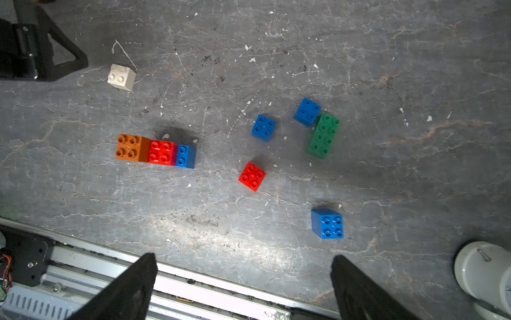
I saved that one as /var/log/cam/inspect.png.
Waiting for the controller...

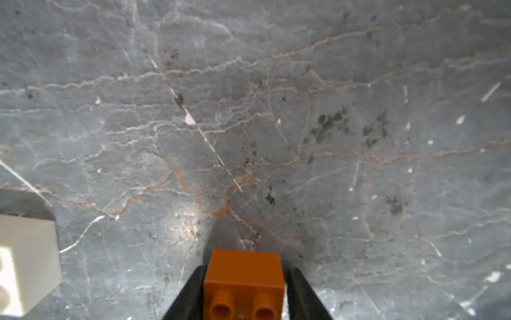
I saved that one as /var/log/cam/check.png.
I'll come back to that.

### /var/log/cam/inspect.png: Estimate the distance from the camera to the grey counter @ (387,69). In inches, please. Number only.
12.2

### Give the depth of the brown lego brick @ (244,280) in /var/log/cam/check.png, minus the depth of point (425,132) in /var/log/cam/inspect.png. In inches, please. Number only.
-8.7

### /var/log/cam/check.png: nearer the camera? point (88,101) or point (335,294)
point (88,101)

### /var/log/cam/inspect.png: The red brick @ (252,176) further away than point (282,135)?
no

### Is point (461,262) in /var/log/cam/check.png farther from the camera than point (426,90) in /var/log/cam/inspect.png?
no

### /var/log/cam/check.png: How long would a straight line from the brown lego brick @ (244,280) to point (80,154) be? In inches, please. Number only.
3.4

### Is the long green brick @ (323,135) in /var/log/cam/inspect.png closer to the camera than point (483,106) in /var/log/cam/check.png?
no

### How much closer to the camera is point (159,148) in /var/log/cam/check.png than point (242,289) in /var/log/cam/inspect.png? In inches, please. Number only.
8.2

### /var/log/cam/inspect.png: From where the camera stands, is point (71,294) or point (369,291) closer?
point (369,291)

